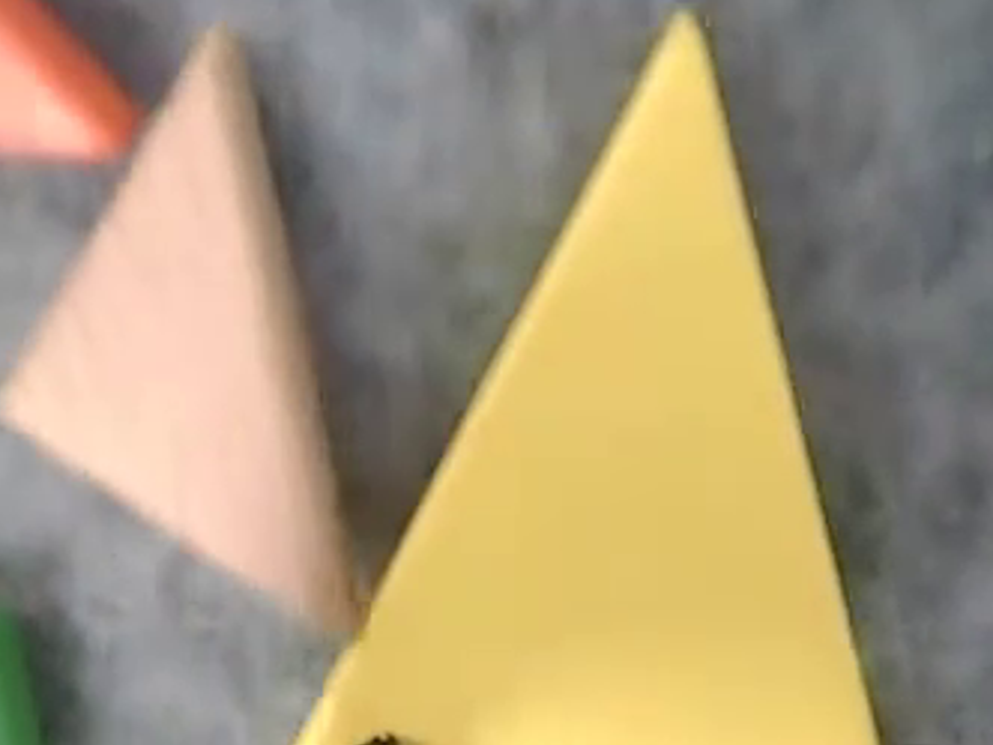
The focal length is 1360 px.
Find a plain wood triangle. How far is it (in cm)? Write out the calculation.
Position in the image: (163, 375)
Edges: (8, 384), (299, 328)
Apparent span = sqrt((299 - 8)^2 + (384 - 328)^2) = 296 px
Actual span: about 2.3 cm
Depth = focal length * actual span / apparent span = 1360 * 2.3 / 296 = 10.6 cm
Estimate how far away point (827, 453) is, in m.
0.106
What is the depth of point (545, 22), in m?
0.093
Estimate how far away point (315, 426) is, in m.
0.107
